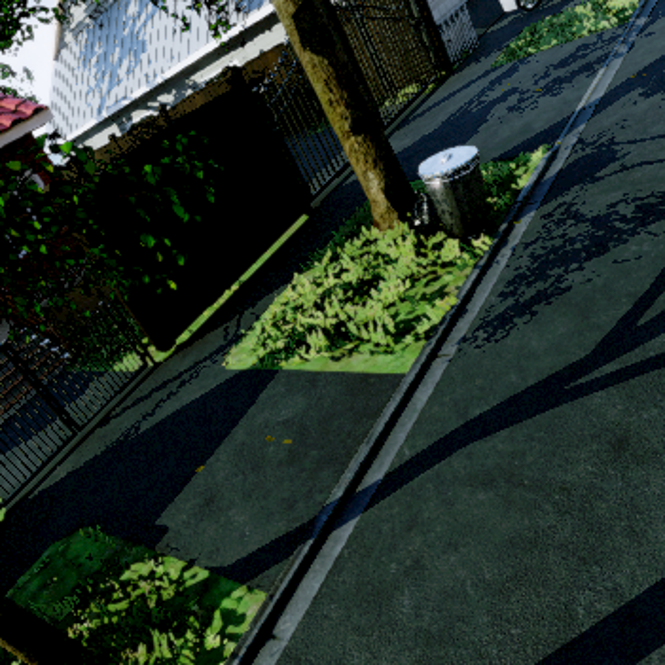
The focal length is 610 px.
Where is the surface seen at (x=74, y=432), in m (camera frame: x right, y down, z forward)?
(-3.22, 1.26, 7.28)

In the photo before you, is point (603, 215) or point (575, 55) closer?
point (603, 215)

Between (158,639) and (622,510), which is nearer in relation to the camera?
(622,510)

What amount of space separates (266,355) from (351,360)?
1100mm

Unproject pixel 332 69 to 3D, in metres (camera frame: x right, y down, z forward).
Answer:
(-0.03, -3.14, 7.34)

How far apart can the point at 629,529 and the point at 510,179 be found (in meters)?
5.74

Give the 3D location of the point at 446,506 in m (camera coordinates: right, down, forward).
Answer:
(0.73, 1.15, 4.05)

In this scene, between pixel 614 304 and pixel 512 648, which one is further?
pixel 614 304

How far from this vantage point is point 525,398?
180 inches

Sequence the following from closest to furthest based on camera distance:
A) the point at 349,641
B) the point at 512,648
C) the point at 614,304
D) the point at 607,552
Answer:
the point at 512,648, the point at 607,552, the point at 349,641, the point at 614,304

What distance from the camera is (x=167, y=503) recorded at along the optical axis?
211 inches

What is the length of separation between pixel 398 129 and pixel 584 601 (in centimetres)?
1119

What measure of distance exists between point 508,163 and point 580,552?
6392mm

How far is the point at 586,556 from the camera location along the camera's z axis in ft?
11.0

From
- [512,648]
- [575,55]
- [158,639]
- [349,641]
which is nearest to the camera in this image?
[512,648]

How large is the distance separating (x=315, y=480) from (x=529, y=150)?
19.8ft

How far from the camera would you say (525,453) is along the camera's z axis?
13.5 feet

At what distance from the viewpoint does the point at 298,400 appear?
5.87 meters

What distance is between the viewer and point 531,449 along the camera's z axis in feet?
13.6

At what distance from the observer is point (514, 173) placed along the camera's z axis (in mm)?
8273

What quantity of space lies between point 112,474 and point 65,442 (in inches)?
54.5

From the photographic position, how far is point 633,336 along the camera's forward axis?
4615 millimetres

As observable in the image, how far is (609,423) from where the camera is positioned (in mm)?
4033
